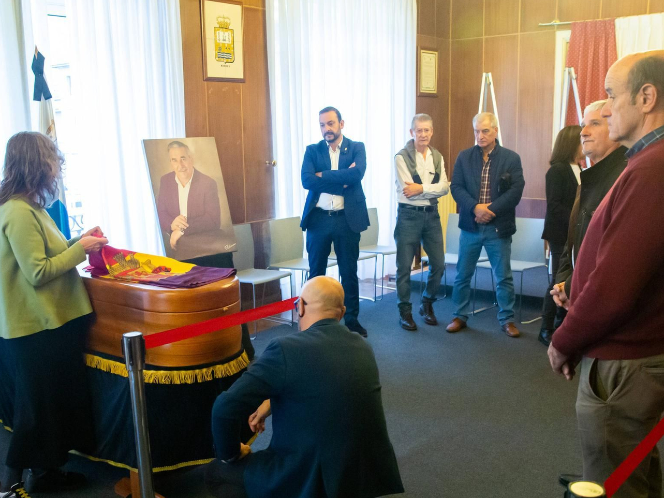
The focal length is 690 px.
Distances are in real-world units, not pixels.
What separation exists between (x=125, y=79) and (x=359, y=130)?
8.26 ft

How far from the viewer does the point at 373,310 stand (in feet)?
19.2

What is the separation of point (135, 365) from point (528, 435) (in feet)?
6.96

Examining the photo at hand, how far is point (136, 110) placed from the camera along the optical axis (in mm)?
4701

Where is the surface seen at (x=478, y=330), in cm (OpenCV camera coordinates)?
(111, 62, 521)

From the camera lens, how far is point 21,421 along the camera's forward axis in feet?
8.24

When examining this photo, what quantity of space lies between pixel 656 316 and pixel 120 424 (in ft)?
6.31

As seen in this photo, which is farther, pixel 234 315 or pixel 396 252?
pixel 396 252

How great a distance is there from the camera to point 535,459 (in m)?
3.06

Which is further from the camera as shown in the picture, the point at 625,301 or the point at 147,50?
the point at 147,50

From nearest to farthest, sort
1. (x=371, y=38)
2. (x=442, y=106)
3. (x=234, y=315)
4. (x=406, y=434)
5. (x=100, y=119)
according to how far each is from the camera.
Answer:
1. (x=234, y=315)
2. (x=406, y=434)
3. (x=100, y=119)
4. (x=371, y=38)
5. (x=442, y=106)

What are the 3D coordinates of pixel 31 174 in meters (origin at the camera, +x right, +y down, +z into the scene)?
(-1.08, -0.27, 2.47)

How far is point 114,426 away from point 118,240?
2.24 meters

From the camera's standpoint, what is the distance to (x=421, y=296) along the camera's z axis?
564cm

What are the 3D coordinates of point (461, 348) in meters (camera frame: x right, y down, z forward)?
(0.90, 0.69, 4.77)

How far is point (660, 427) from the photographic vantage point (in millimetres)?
1610

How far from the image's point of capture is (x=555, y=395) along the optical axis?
12.7 feet

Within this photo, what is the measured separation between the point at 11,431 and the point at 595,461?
2.55 meters

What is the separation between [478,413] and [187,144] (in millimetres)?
2628

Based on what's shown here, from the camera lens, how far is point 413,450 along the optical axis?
317 cm

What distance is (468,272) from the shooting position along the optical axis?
5.19m

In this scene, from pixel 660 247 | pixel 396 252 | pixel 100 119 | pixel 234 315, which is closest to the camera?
pixel 660 247

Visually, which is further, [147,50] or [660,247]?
[147,50]
